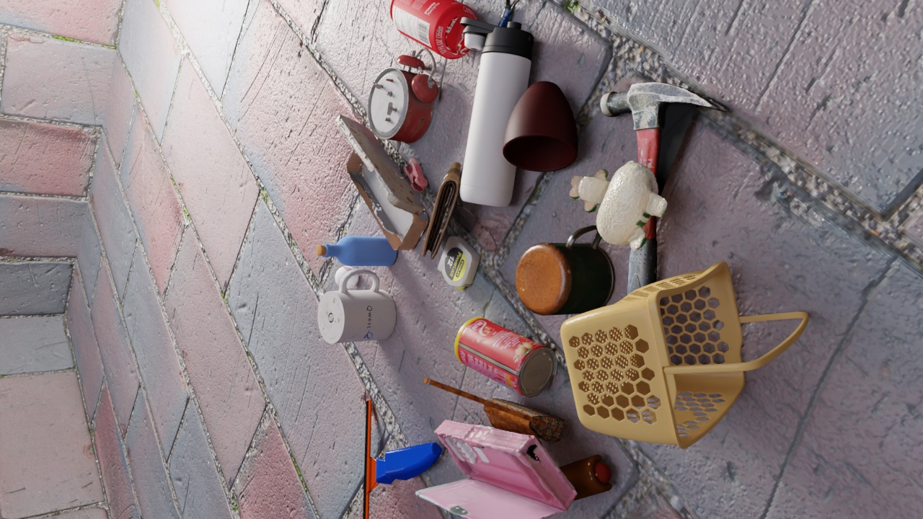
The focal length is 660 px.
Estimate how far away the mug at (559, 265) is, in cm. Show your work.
Endpoints: (518, 294), (611, 260)
Real size ≈ 11.2 cm
Size in the image = √((611 - 518)² + (294 - 260)²) = 99 px
Depth = focal length × real size / size in the image = 660 × 11.2 / 99 = 74.7 cm
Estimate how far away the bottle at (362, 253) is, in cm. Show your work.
Endpoints: (316, 251), (397, 251)
Real size ≈ 12.7 cm
Size in the image = 397 - 316 = 81 px
Depth = focal length × real size / size in the image = 660 × 12.7 / 81 = 103.5 cm
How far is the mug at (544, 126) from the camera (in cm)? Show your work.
Endpoints: (540, 81), (540, 171)
Real size ≈ 10.9 cm
Size in the image = 171 - 81 = 90 px
Depth = focal length × real size / size in the image = 660 × 10.9 / 90 = 79.9 cm
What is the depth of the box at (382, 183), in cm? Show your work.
Endpoints: (340, 115), (417, 243)
Real size ≈ 23.5 cm
Size in the image = √((417 - 340)² + (243 - 115)²) = 149 px
Depth = focal length × real size / size in the image = 660 × 23.5 / 149 = 104.1 cm
